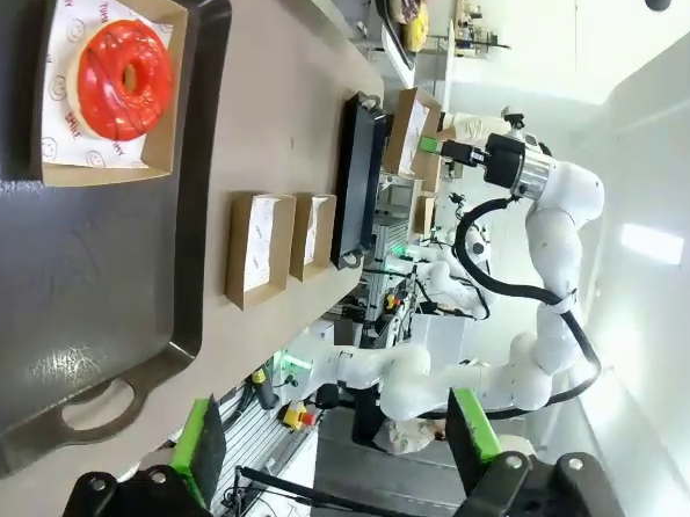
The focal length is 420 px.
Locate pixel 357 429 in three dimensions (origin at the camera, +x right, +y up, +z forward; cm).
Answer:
(9.4, -129.4, 300.1)

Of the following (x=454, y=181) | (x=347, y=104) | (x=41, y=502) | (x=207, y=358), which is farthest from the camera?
(x=454, y=181)

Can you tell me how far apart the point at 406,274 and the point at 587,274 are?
6.500 ft

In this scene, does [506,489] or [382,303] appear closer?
[506,489]

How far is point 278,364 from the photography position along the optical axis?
1.061m

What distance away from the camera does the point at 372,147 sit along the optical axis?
1.064 metres

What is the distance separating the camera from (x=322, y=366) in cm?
108.6

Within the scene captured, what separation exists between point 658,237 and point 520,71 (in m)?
2.275

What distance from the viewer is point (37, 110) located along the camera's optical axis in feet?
0.648

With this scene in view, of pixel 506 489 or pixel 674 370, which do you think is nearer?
pixel 506 489

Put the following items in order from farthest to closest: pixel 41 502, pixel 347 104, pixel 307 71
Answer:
1. pixel 347 104
2. pixel 307 71
3. pixel 41 502

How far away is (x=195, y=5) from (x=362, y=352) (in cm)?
92.3

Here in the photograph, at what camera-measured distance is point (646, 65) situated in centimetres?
231.5

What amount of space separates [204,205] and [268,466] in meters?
0.993

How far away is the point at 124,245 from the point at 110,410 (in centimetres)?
15.0

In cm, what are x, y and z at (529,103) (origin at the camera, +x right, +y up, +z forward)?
(183.0, 154.7, 371.4)

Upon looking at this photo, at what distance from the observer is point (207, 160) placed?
389 mm

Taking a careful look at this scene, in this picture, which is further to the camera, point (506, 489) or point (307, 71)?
point (307, 71)

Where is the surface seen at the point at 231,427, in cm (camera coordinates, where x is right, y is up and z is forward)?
(-25.9, -38.2, 87.9)

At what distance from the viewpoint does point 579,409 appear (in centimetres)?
305.7

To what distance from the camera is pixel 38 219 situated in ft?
0.780

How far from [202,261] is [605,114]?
396.3 centimetres

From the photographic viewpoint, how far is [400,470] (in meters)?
3.773
